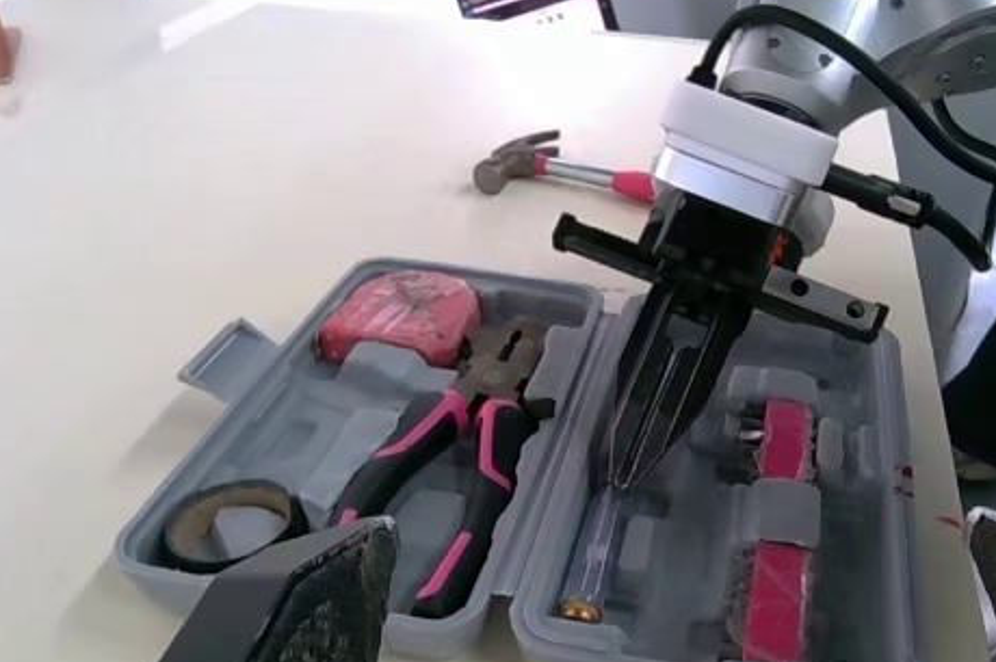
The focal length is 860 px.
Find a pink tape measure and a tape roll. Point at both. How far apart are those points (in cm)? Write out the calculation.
Pink tape measure: at (399, 321), depth: about 34.8 cm
Tape roll: at (217, 524), depth: about 26.8 cm
Difference in the image plane: about 8.6 cm
Depth difference = 34.8 - 26.8 = 8.0 cm
Straight-line distance = sqrt(difference in the image plane^2 + depth difference^2) = sqrt(8.6^2 + 8.0^2) = 11.7 cm
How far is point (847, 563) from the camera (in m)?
0.268
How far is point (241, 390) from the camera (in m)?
0.304
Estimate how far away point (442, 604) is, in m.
0.248
